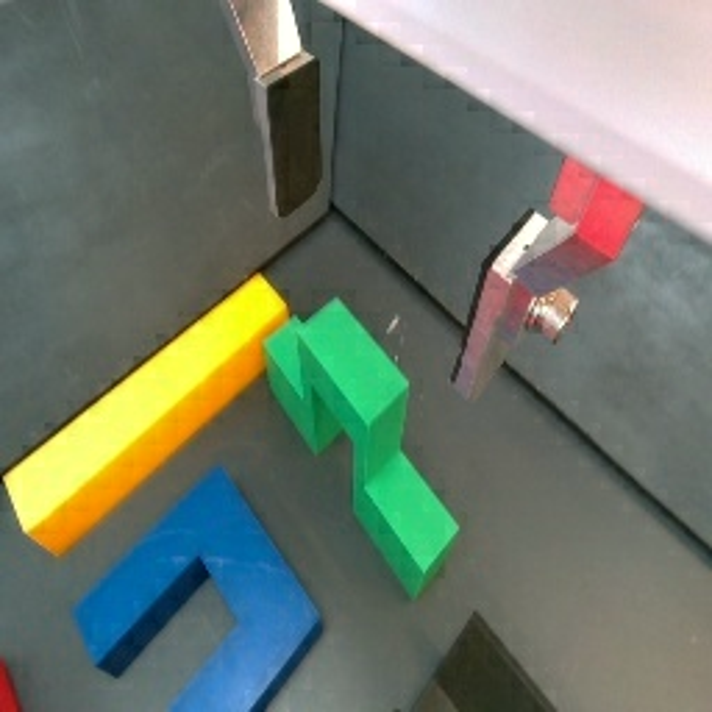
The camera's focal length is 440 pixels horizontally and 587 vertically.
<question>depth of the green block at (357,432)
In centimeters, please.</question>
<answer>23.4</answer>
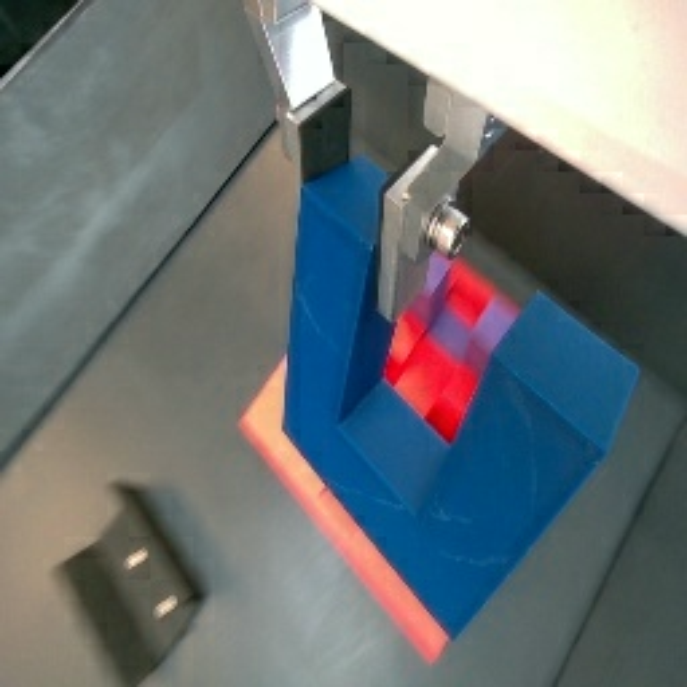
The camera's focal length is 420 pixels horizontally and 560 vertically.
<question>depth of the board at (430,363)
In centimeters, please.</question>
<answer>40.6</answer>
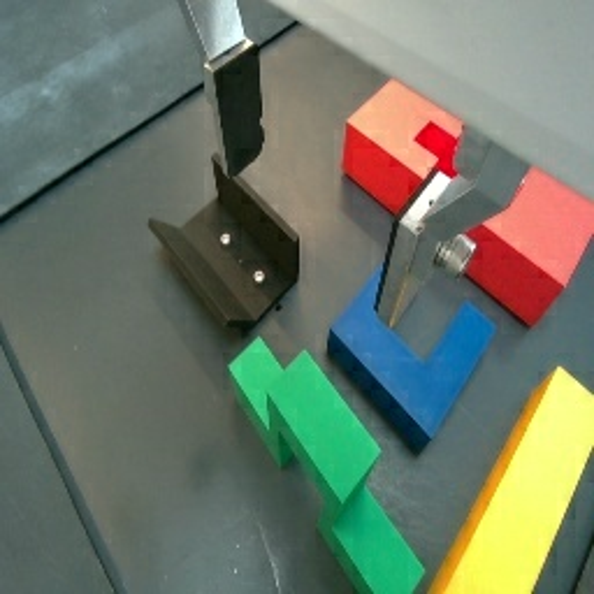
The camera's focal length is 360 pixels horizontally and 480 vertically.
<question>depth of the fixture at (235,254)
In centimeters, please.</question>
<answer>36.4</answer>
